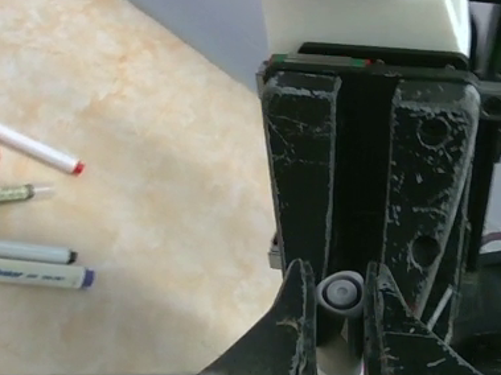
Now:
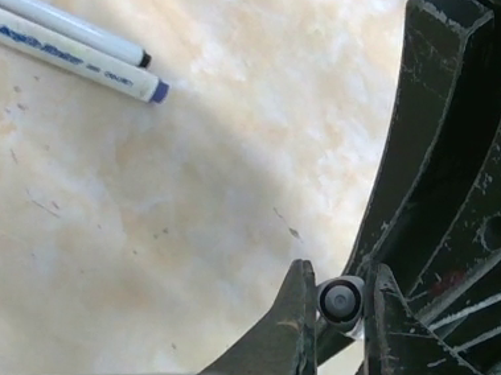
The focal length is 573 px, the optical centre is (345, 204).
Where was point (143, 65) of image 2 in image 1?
[71, 261]
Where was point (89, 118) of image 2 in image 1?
[35, 314]
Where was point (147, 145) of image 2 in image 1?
[86, 322]
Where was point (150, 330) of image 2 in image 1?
out of view
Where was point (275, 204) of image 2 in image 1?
[203, 337]
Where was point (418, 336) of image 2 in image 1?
on the gripper
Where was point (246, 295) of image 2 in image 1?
out of view
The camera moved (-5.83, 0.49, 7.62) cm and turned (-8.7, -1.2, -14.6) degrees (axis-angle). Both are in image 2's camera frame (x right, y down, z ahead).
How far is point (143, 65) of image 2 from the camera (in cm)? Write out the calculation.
In image 1: (71, 261)
Lens distortion: small
Without the rotation = (71, 261) rotated by (8.7, 1.2, 14.6) degrees = (90, 105)
Shift in x = 90 − 143 = -53 px
Pixels from centre = 90 − 345 = -255 px
Depth = (focal length × move right − pixels from centre × move ahead) / shift = (573 × (-5.83) − (-255) × 7.62) / (-53) = (-3340.59 − (-1943.1)) / (-53) = -1397.49 / (-53) = 26.4 cm
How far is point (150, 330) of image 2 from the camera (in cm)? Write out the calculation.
In image 1: out of view, so can't triangulate
Depth by eye ≈ 22.8 cm
